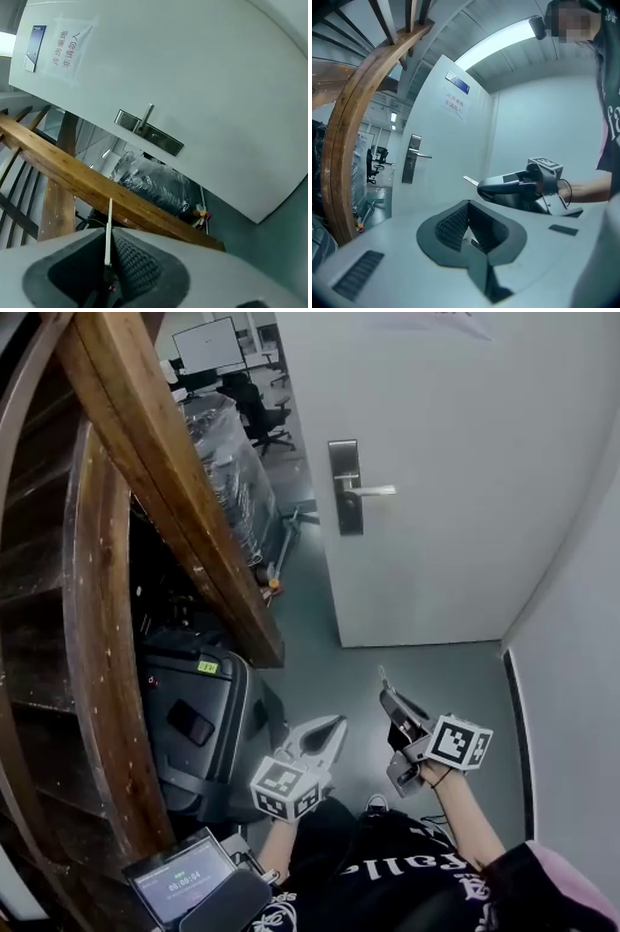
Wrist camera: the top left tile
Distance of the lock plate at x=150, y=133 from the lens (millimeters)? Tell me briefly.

The distance from the camera to the lock plate at x=150, y=133 is 641mm.

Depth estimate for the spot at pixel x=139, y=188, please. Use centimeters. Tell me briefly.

The estimated depth of the spot at pixel x=139, y=188 from the camera is 128.7cm.

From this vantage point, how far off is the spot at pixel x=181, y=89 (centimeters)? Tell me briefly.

Seen from the camera, the spot at pixel x=181, y=89 lies at a depth of 56.6cm.

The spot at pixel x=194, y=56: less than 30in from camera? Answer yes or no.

Yes

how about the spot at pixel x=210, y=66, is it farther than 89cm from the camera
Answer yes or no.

No

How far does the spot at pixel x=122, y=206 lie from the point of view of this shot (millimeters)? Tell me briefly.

The distance from the camera to the spot at pixel x=122, y=206 is 705mm.

